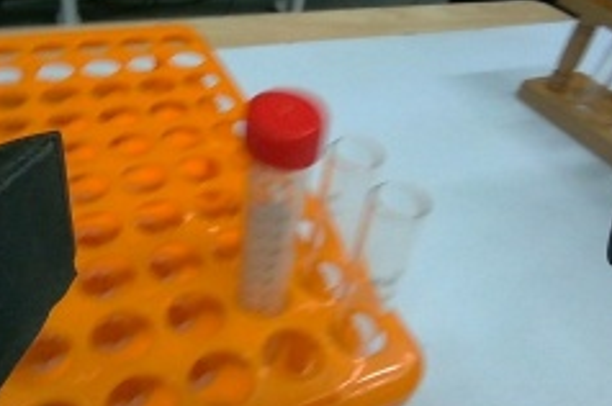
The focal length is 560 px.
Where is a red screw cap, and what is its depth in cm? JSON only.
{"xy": [286, 114], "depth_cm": 13.7}
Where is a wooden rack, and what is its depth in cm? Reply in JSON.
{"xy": [574, 101], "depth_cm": 40.0}
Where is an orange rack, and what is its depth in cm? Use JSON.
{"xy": [153, 363], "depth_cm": 15.7}
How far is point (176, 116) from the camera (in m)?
0.263
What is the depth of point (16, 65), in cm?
27.5
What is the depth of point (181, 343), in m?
0.163
